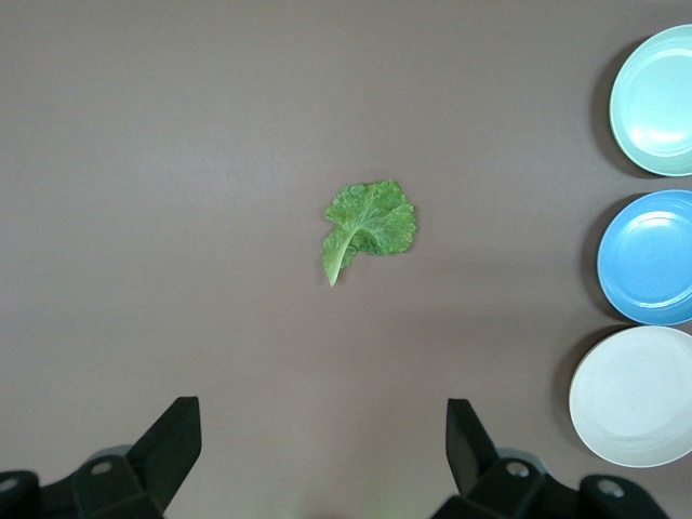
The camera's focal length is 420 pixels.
In this picture, how far from the camera is the table at (x=322, y=433)? No need to be exact.
I'd estimate 26 inches.

How far away from the viewer does the point at (x=60, y=161) sit? No need to be exact.
It's about 25 inches away.

What's the z-distance of the point at (x=452, y=358) from the camera? No need to be exact.
26 inches, roughly.

Depth to the point at (x=475, y=193), please. No need to be exact.
That's 24 inches.

